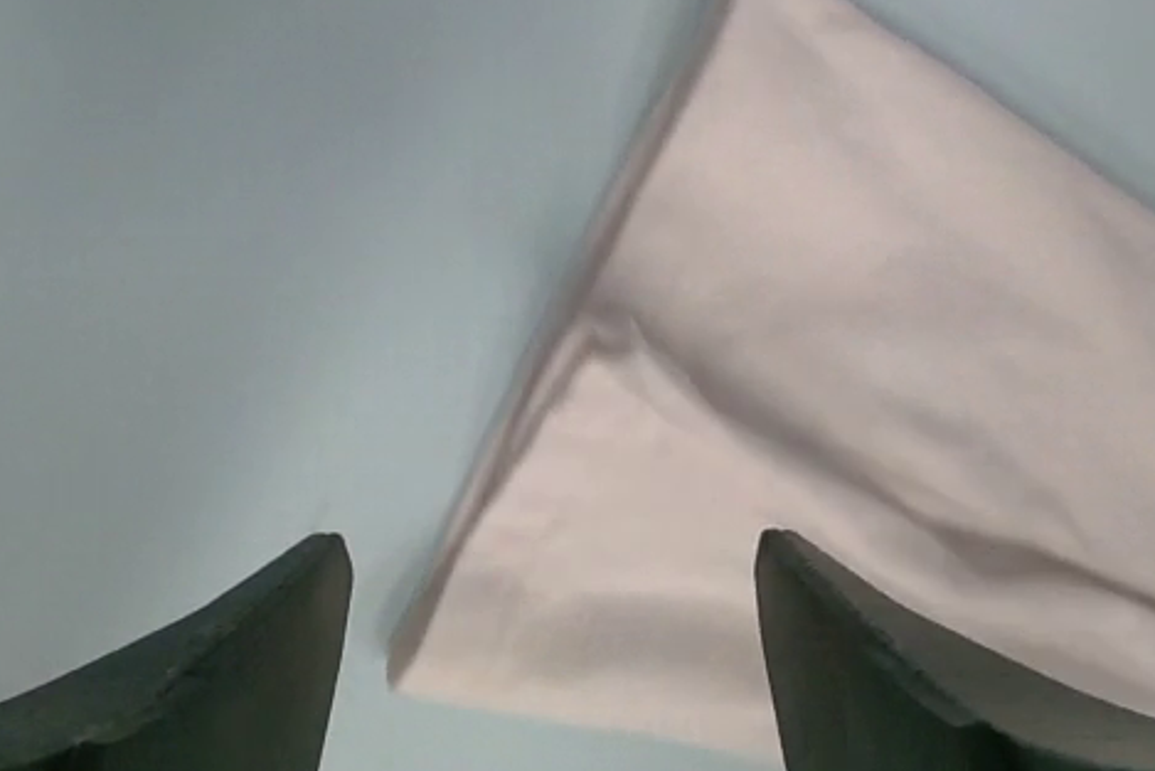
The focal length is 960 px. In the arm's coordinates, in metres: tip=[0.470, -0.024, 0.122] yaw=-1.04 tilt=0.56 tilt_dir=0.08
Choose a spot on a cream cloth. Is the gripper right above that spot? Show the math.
Cream cloth: pixel (873, 323)
Spot straight below the gripper: (450, 345)
Error right in the picture ≈ 0.122 m
Error up in the picture ≈ -0.003 m
Picture right, in the arm's axes = (cos(yaw), sin(yaw)) = (cos(-1.04), sin(-1.04)) = (0.506, -0.862)
Picture up, in the arm's axes = (-sin(yaw), cos(yaw)) = (0.862, 0.506)
Move = error right · picture right + error up · picture up = 0.122 · (0.506, -0.862) + (-0.003) · (0.862, 0.506) = (0.059, -0.107) m
Goal = tip + move = (0.470, -0.024) + (0.059, -0.107) = (0.529, -0.131) m
Distance to move = √(0.059² + (-0.107)²) = 0.122 m
Lined up (within 0.02 m)? 0.122 ≥ 0.02, so no
